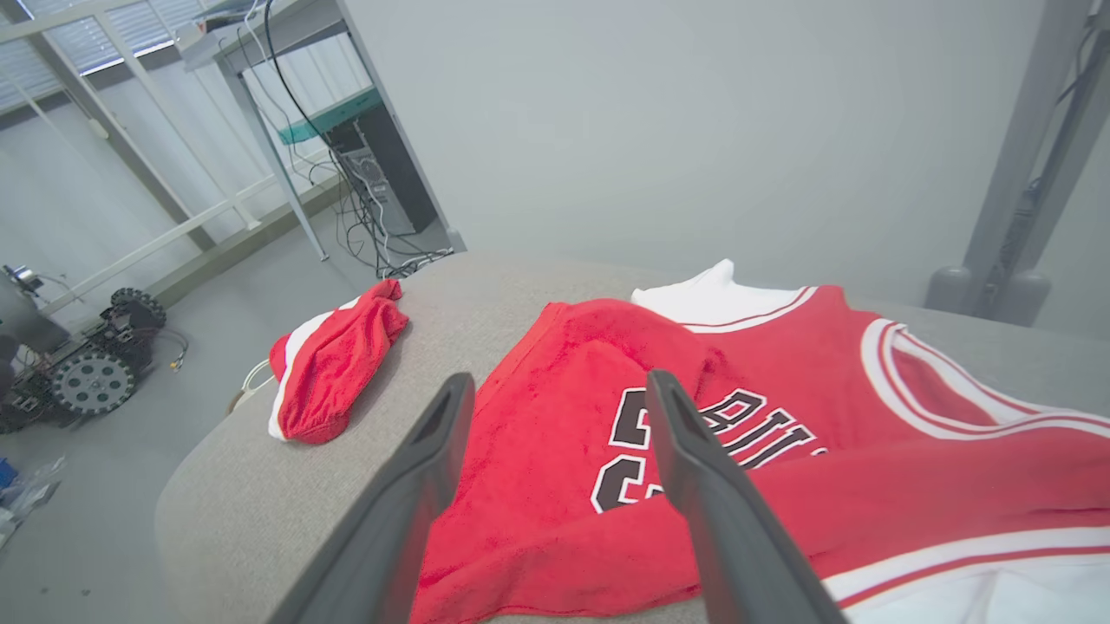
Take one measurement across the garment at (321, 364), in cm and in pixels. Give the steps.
Physical size ≈ 17.2 cm
Endpoints: (278, 438), (364, 294)
Size in pixels = sqrt((364 - 278)^2 + (438 - 294)^2) = 168 px
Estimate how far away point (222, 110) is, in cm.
215.2
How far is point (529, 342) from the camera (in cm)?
38.9
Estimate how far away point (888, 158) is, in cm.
46.8
